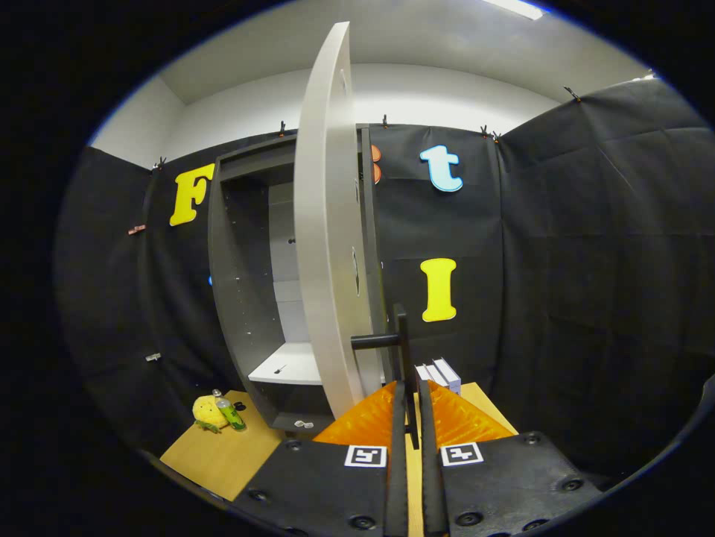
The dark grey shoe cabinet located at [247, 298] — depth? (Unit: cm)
Approximately 63.2 cm.
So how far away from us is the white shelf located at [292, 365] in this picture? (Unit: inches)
It's 23.6 in away.
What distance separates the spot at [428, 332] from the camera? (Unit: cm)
Looks like 97.3 cm.
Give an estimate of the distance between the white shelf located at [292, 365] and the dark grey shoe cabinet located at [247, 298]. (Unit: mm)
They're about 239 mm apart.
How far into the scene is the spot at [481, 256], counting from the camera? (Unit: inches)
Roughly 37.5 in.
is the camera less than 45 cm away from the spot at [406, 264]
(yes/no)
no
